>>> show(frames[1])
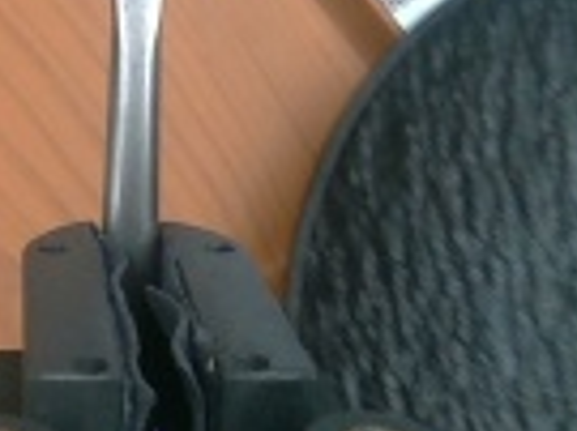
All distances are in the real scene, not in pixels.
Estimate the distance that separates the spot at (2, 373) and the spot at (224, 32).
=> 17.4 cm
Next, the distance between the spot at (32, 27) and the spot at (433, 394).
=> 13.4 cm
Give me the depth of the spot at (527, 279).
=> 24.2 cm
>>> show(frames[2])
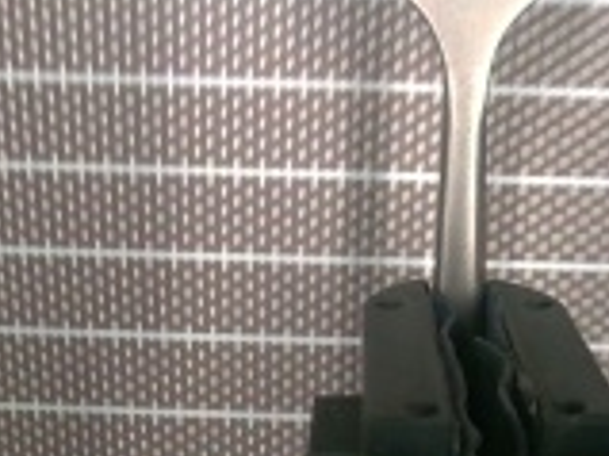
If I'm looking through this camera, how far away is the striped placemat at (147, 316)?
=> 13.0 cm
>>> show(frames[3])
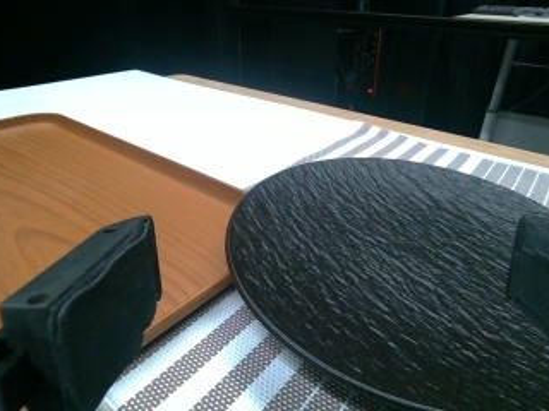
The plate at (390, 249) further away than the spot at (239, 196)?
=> No
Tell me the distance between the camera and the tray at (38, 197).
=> 29.2 cm
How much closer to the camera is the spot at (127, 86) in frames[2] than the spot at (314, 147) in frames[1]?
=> 12.7 cm
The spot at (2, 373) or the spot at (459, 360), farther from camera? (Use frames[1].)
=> The spot at (459, 360)
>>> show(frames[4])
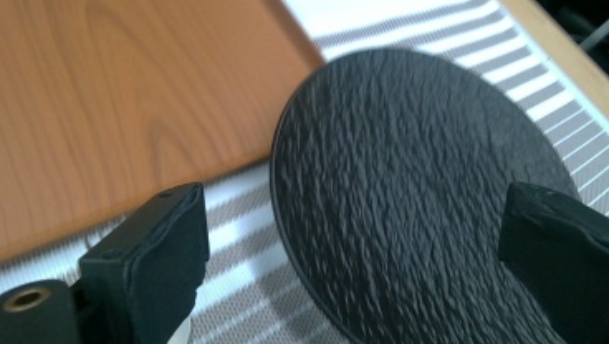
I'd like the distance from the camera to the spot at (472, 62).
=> 30.8 cm
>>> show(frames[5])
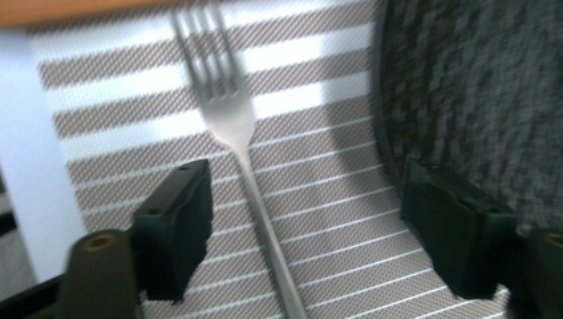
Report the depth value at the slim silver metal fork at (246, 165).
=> 14.3 cm
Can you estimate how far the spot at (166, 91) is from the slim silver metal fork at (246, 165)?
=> 5.1 cm
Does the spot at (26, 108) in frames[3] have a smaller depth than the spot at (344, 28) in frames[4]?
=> No
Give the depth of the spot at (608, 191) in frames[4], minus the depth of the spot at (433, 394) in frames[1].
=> 4.8 cm
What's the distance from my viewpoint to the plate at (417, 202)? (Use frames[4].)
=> 21.4 cm
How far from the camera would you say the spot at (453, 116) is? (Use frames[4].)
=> 24.7 cm
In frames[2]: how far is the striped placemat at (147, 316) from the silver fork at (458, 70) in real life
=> 6.4 cm
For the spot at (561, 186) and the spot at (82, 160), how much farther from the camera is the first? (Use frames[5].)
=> 2.1 cm
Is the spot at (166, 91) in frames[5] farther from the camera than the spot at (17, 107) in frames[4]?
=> No
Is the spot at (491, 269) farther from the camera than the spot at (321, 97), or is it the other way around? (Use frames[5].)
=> The spot at (321, 97)
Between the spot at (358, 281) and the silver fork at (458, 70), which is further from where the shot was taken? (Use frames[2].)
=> The spot at (358, 281)
